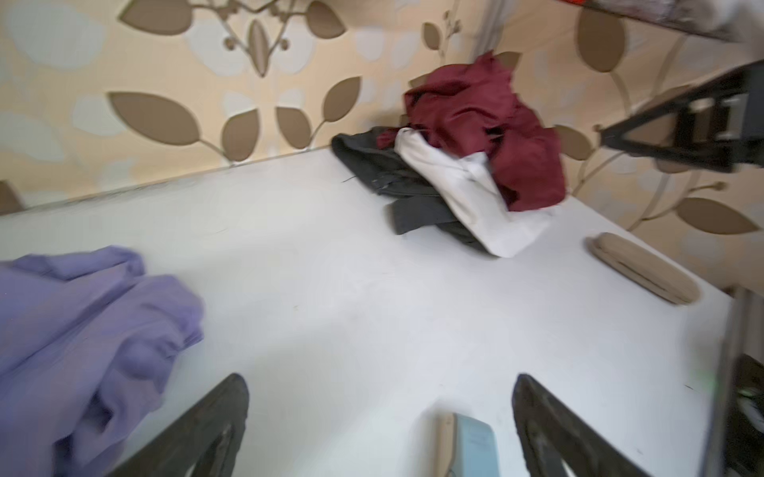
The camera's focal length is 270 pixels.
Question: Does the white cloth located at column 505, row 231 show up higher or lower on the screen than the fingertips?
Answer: The white cloth located at column 505, row 231 is higher in the image.

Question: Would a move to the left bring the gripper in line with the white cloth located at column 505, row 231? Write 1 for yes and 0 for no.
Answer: 0

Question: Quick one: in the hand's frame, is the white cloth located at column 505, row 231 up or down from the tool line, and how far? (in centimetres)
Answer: It's 8.8 centimetres down in the gripper's frame.

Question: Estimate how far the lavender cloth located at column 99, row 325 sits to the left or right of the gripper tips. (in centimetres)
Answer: Estimate: 22.5 centimetres to the left.

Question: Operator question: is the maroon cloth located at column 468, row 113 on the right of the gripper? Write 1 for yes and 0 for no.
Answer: 1

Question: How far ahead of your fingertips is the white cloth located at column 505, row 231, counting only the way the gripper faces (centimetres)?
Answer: The white cloth located at column 505, row 231 is 30.6 centimetres ahead.

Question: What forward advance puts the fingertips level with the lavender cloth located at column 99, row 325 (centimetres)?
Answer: 10.4 centimetres from the fingertips.

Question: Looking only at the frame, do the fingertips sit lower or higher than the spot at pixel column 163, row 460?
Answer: In the frame, the fingertips appear higher than the spot at pixel column 163, row 460.

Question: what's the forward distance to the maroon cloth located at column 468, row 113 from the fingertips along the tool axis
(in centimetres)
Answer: About 40.7 centimetres, forward only.

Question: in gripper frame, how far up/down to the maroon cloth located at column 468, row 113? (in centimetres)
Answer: Move the gripper 6.2 centimetres up.

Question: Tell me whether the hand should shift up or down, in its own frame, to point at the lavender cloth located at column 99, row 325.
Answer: Move down.

